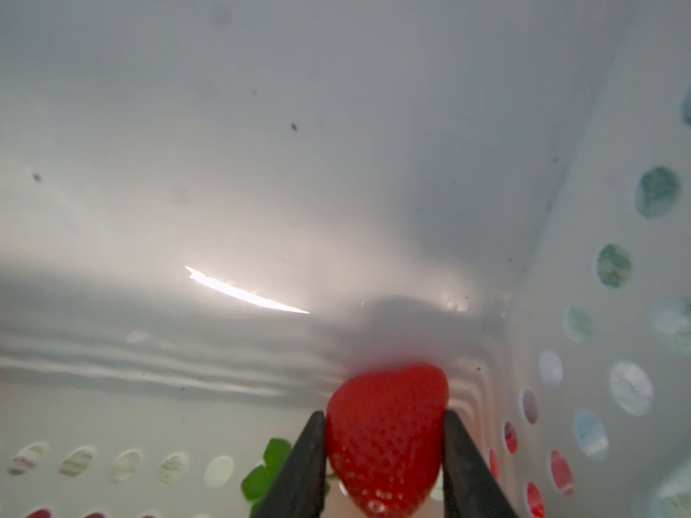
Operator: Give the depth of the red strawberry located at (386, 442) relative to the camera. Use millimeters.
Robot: Approximately 83 millimeters
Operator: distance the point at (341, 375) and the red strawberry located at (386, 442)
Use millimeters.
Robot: Approximately 31 millimeters
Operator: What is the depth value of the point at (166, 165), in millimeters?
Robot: Approximately 75 millimeters
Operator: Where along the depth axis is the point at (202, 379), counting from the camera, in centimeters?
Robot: Approximately 11.5 centimeters
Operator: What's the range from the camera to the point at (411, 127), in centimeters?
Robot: Approximately 6.8 centimeters
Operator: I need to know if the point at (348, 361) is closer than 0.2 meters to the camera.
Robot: Yep
